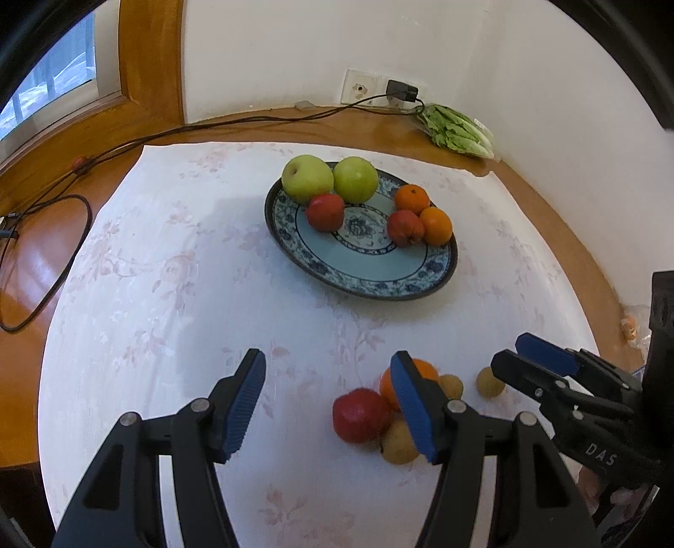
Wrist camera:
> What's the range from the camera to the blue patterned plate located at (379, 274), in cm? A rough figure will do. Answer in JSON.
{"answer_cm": 20}
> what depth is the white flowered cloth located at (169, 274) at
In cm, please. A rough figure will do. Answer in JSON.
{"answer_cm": 17}
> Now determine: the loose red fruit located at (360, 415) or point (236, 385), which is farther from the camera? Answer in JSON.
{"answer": "loose red fruit located at (360, 415)"}
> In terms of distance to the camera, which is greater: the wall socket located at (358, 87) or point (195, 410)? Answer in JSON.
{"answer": "wall socket located at (358, 87)"}
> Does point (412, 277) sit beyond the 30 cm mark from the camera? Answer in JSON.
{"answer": false}
